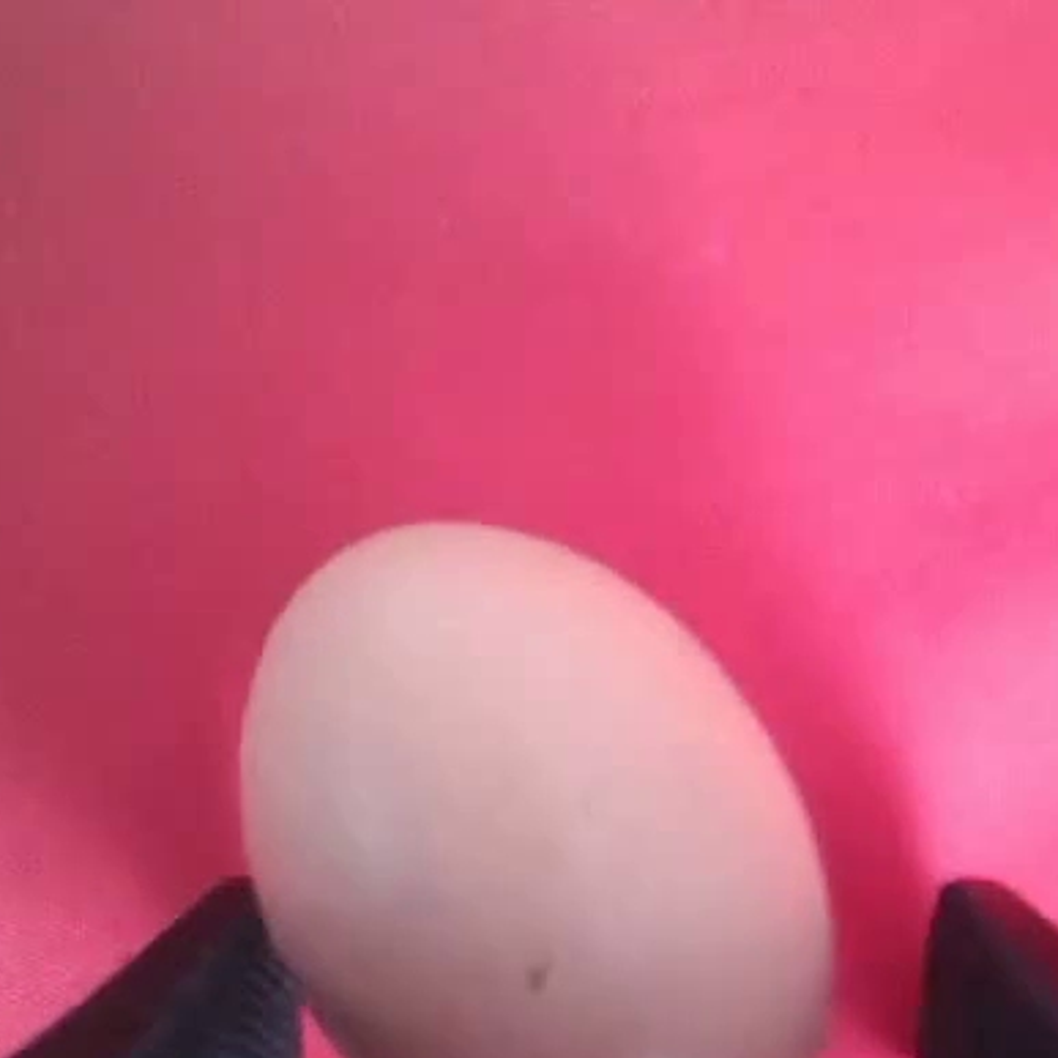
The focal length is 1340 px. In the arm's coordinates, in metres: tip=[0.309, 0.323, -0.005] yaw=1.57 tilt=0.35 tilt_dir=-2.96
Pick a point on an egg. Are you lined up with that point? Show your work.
Egg: at (531, 835)
Where the gripper would land: (625, 979)
Error right in the image ≈ -0.007 m
Error up in the image ≈ 0.016 m
Image right, in the arm's axes = (cos(yaw), sin(yaw)) = (cos(1.57), sin(1.57)) = (0.001, 1.000)
Image up, in the arm's axes = (-sin(yaw), cos(yaw)) = (-1.000, 0.001)
Move = error right * image right + error up * image up = -0.007 * (0.001, 1.000) + 0.016 * (-1.000, 0.001) = (-0.016, -0.007) m
Goal = tip + move = (0.309, 0.323) + (-0.016, -0.007) = (0.293, 0.316) m
Distance to move = sqrt((-0.016)^2 + (-0.007)^2) = 0.017 m
Lined up (within 0.02 m)? 0.017 < 0.02, so yes
